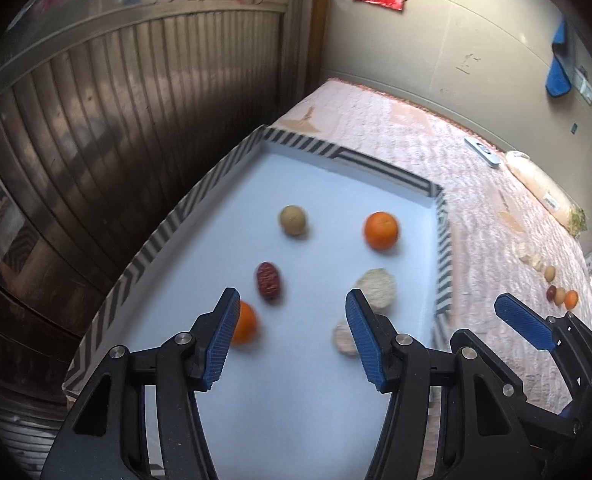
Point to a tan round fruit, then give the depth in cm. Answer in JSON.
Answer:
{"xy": [293, 219], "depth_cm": 19.3}

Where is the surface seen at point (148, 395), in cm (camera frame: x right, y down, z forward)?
(-10.5, 11.2, 11.6)

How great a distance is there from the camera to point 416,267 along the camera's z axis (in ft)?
0.652

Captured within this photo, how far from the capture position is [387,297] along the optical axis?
160 mm

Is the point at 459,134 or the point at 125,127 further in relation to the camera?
the point at 459,134

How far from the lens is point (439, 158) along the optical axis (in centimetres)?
33.2

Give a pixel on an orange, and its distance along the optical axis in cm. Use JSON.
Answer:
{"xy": [381, 231], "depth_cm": 18.8}

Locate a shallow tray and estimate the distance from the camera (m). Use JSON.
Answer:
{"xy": [204, 188], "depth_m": 0.196}

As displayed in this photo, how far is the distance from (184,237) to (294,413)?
0.167 metres

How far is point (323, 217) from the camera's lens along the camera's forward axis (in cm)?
22.3

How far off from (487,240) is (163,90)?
1.534 ft

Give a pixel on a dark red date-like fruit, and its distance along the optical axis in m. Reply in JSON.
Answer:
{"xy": [269, 280], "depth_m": 0.164}

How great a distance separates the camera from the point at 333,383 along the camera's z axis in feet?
0.456

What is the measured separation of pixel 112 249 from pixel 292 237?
0.238 metres

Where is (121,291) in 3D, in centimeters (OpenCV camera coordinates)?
(-12.4, 3.7, 13.1)

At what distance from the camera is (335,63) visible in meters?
0.619

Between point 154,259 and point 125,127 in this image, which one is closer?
point 154,259

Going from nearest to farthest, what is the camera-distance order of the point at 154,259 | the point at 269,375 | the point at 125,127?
the point at 269,375
the point at 154,259
the point at 125,127

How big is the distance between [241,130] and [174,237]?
1.242ft

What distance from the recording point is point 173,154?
0.991ft

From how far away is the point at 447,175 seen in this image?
305mm
